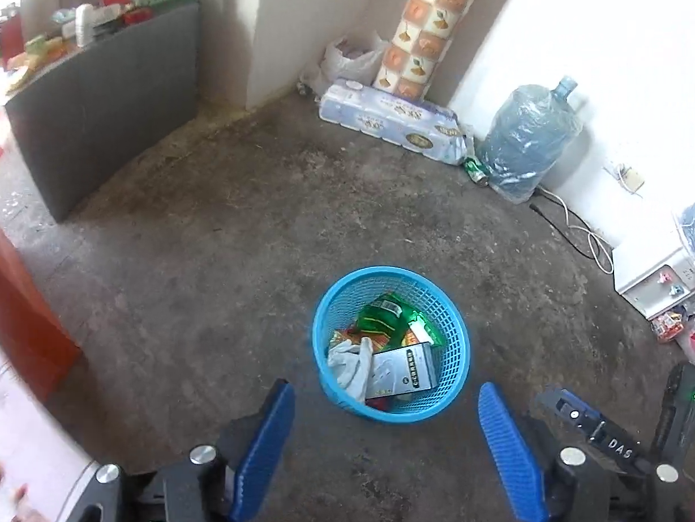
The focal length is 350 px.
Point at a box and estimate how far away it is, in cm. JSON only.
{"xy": [406, 369], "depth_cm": 57.7}
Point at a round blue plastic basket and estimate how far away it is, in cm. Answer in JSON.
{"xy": [434, 308], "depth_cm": 59.2}
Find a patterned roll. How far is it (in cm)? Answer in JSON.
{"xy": [415, 67], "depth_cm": 94.9}
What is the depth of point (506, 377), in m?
0.804
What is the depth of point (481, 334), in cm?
83.5
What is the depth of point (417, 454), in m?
0.654
